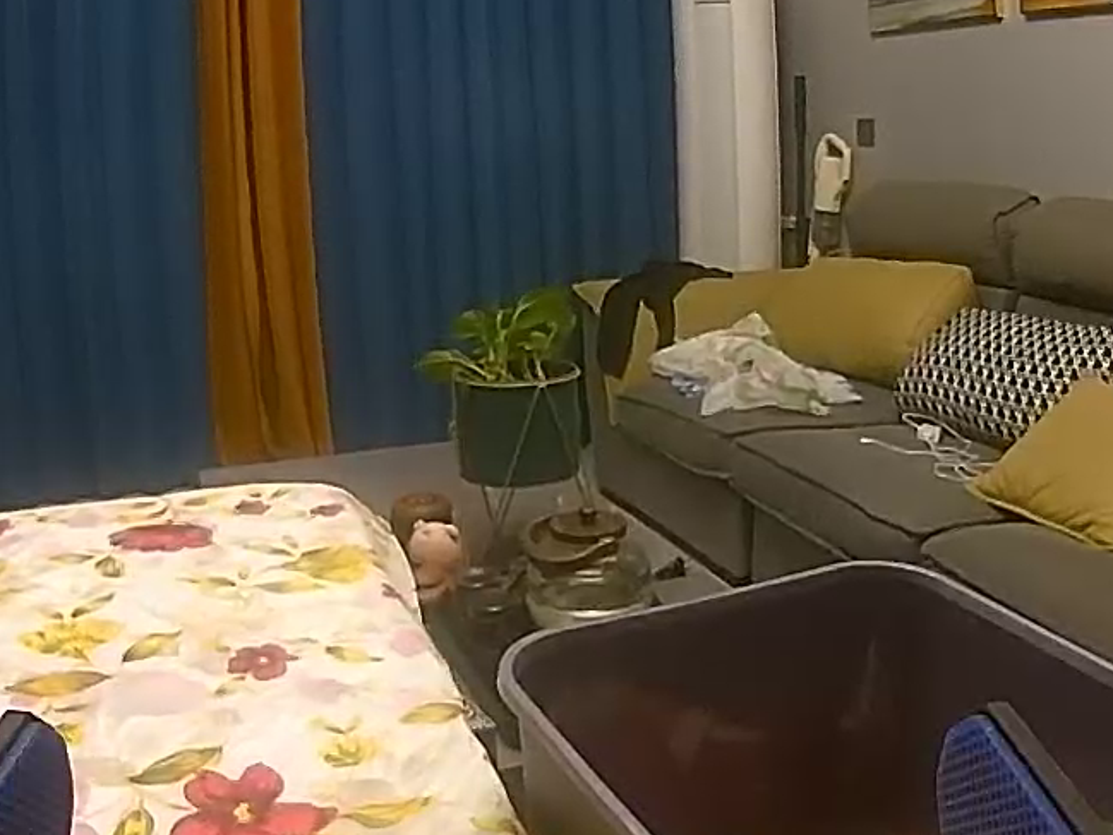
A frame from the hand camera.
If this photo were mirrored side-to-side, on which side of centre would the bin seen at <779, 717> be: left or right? left
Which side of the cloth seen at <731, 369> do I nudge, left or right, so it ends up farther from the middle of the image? left
